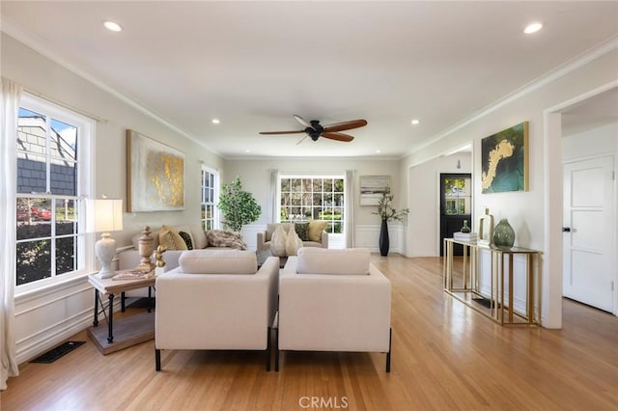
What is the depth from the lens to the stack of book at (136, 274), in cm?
270.3
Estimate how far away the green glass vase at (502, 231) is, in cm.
331.1
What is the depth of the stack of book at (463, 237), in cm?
383.6
